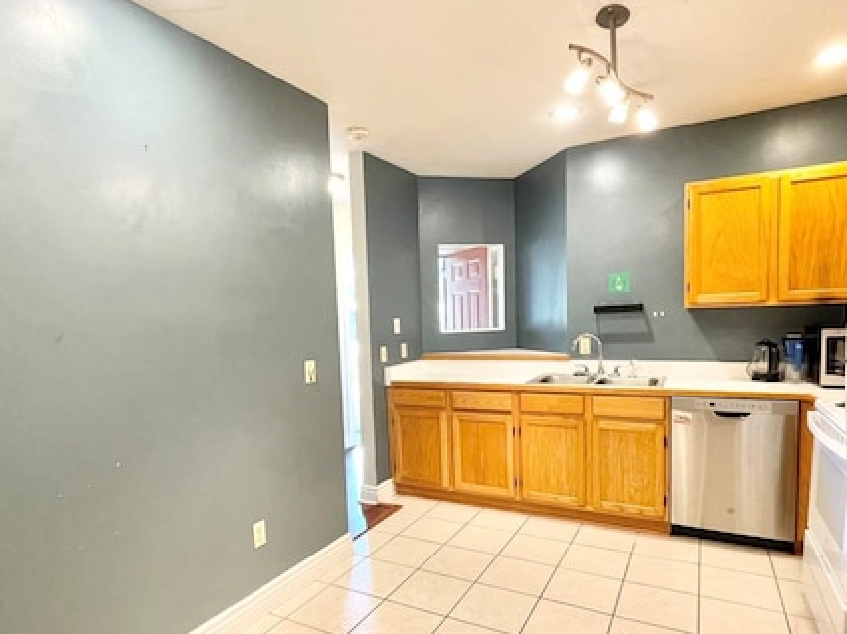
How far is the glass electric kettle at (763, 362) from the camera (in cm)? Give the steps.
Opposite edges: (765, 338), (765, 381)
Physical span ~ 25.7 cm
Apparent span = 381 - 338 = 43 px
Focal length ~ 500 px
Distance = focal length * physical span / apparent span = 500 * 25.7 / 43 = 298.8 cm
